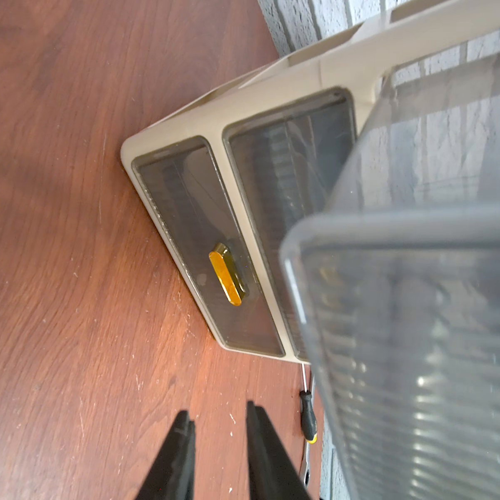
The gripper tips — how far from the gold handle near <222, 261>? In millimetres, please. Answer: 112 millimetres.
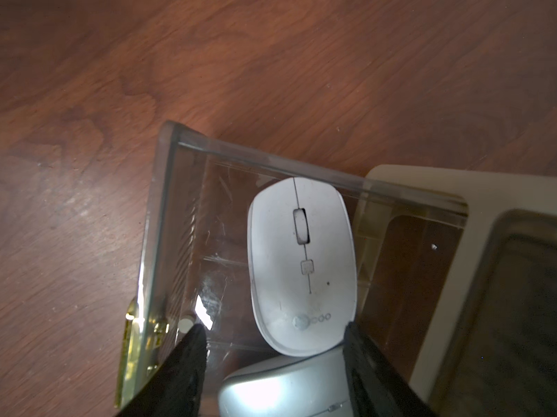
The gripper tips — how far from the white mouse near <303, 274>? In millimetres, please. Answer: 27 millimetres.
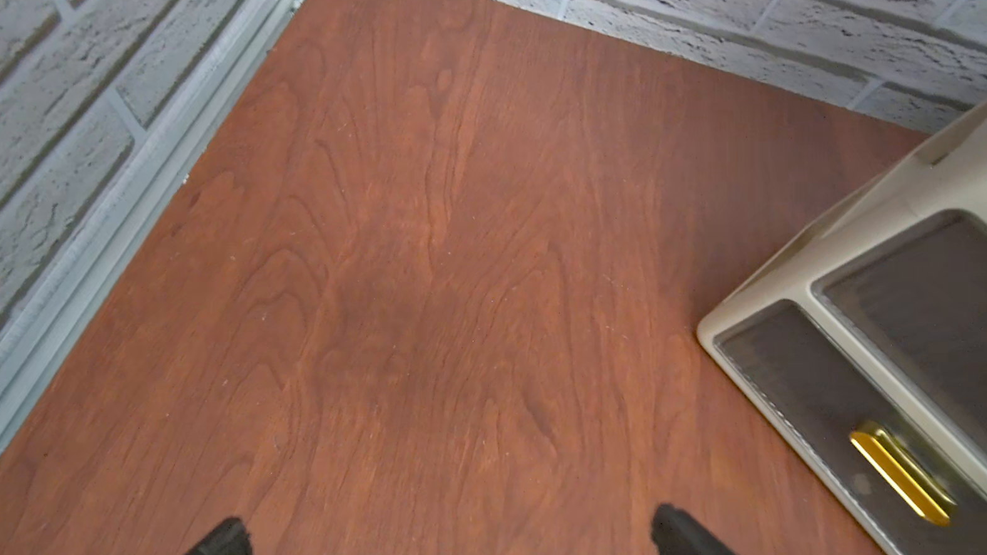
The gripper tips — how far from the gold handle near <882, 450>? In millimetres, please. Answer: 247 millimetres.
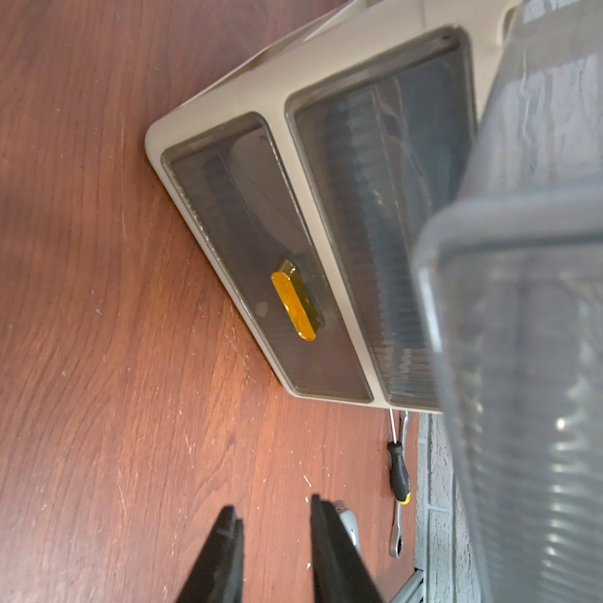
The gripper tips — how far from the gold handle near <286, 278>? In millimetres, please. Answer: 116 millimetres.
